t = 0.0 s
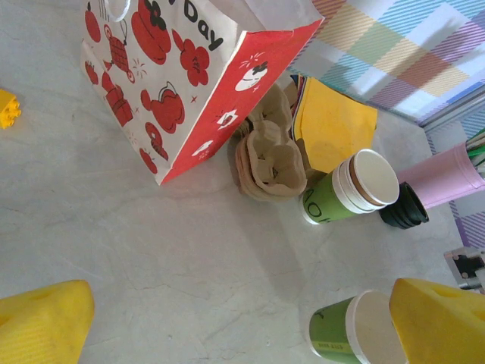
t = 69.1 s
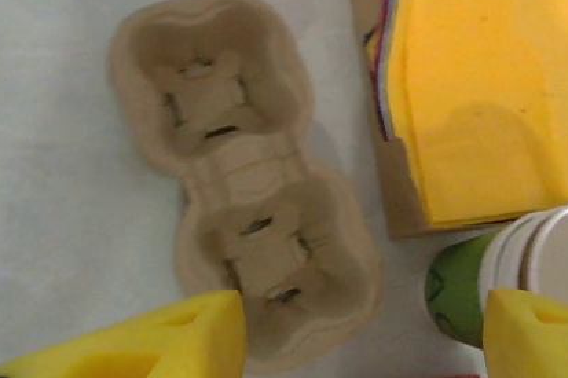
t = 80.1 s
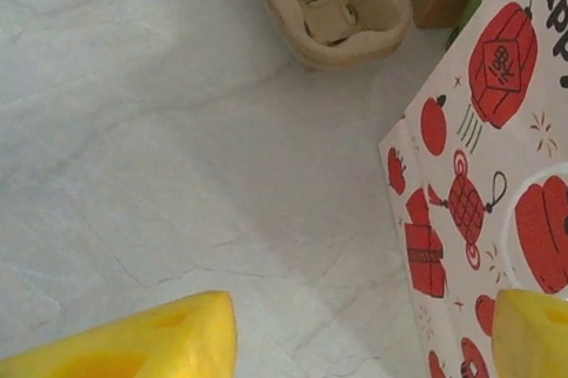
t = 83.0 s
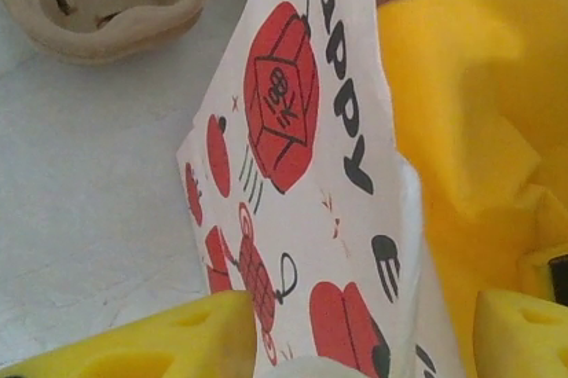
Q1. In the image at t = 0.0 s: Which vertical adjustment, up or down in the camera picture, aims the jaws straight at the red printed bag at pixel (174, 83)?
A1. I'd say up.

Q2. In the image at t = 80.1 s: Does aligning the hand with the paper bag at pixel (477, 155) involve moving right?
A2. yes

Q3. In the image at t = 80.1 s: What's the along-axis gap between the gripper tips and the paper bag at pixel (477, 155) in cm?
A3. Something like 17.7 centimeters.

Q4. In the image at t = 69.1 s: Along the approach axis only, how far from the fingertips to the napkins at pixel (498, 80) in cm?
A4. 30.6 centimeters in the pointing direction.

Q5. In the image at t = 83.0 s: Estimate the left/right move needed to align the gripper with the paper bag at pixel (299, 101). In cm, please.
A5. Best guess: 1.7 centimeters left.

